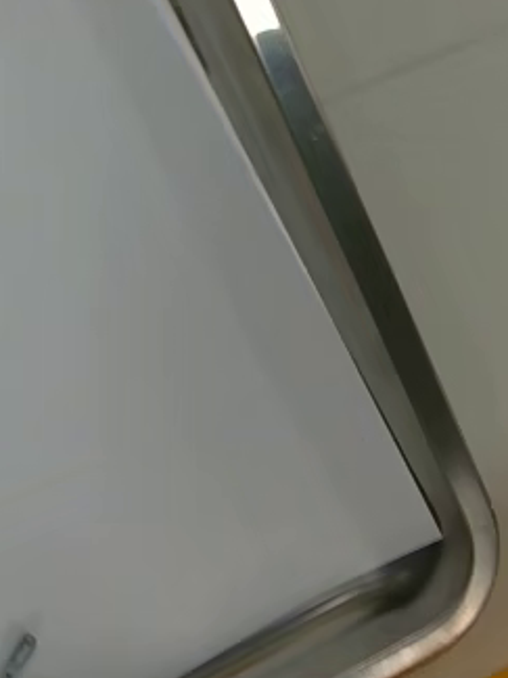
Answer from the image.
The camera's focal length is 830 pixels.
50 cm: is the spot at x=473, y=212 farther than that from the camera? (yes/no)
no
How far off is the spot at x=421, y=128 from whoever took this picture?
Depth: 29.2 cm.
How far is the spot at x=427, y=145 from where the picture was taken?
Roughly 29.3 cm.
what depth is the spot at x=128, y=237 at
The camera is 27.5 cm from the spot at x=128, y=237.
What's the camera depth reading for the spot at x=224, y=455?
Close to 28.1 cm.
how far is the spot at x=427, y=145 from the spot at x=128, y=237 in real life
My estimate is 10.8 cm.
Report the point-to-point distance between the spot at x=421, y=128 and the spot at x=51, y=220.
I'd say 12.8 cm.
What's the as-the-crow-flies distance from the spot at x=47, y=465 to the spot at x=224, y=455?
About 5.9 cm apart.
